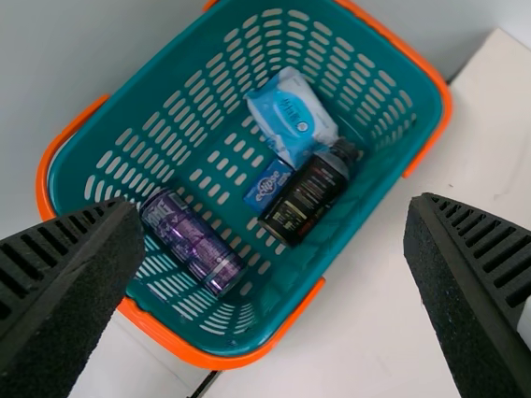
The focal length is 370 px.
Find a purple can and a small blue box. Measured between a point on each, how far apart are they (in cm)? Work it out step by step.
Purple can: at (192, 239), depth ≈ 45.4 cm
Small blue box: at (277, 174), depth ≈ 52.0 cm
Gap in the image plane ≈ 13.1 cm
Depth gap = 52.0 - 45.4 = 6.6 cm
Distance = √(gap in the image plane² + depth gap²) = √(13.1² + 6.6²) = 14.7 cm
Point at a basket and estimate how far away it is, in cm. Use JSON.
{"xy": [178, 127], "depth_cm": 45.1}
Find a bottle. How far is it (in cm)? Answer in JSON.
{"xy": [314, 188], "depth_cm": 47.6}
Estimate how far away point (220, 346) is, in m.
0.31
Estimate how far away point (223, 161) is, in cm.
54.3
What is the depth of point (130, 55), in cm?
43.0
